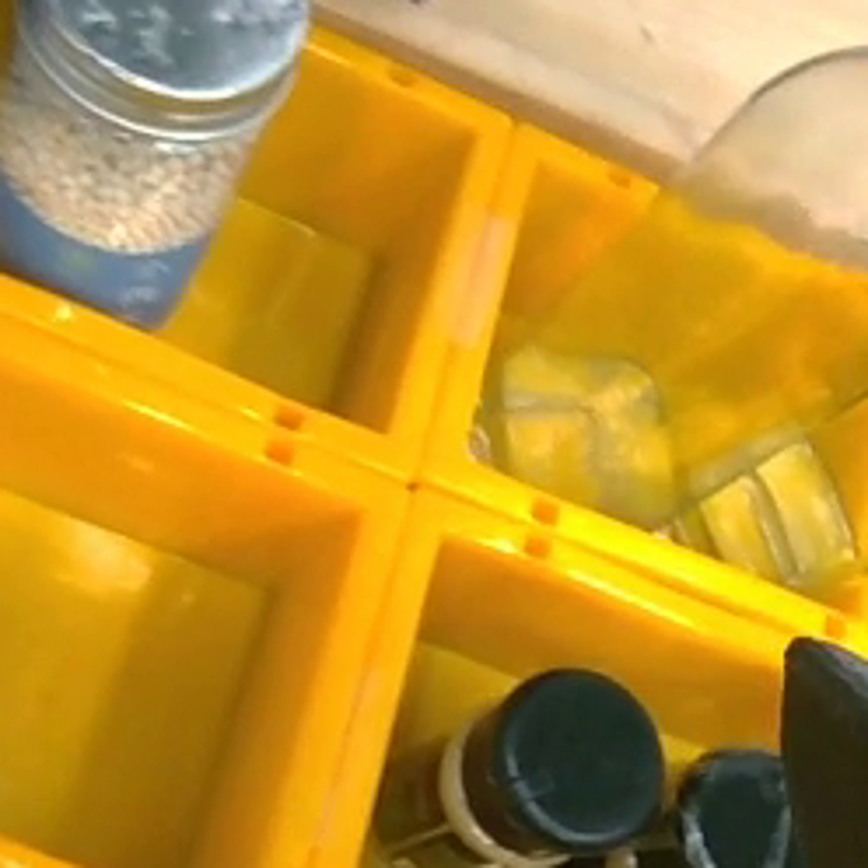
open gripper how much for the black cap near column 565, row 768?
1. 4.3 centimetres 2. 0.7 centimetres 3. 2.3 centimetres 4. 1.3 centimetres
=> 1
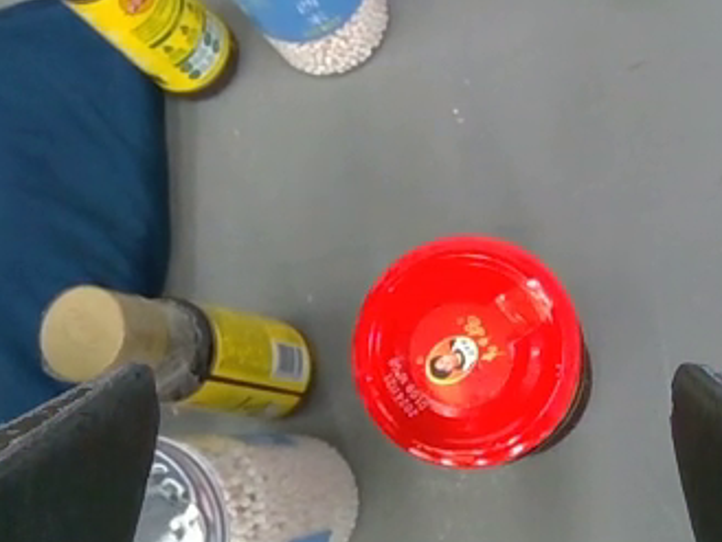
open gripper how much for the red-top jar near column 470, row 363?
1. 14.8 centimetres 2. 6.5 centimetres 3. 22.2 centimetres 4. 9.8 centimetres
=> 2
